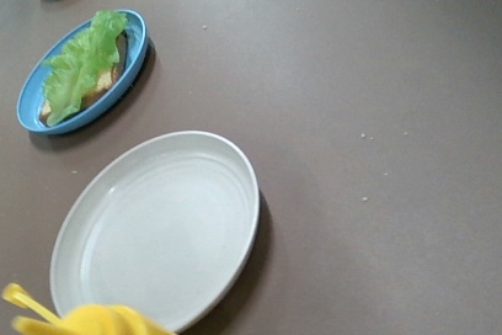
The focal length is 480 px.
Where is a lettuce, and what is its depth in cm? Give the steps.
Location: (90, 53)
Endpoints: (49, 102), (120, 12)
Size in pixels = √((120 − 49)² + (102 − 12)²) = 115 px
Real size ≈ 14.3 cm
Depth = focal length × real size ÷ size in pixels = 480 × 14.3 ÷ 115 = 59.7 cm
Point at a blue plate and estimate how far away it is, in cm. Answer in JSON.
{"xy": [30, 99], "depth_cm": 61.8}
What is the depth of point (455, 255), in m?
0.29
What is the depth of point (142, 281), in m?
0.39
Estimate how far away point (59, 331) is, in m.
0.18
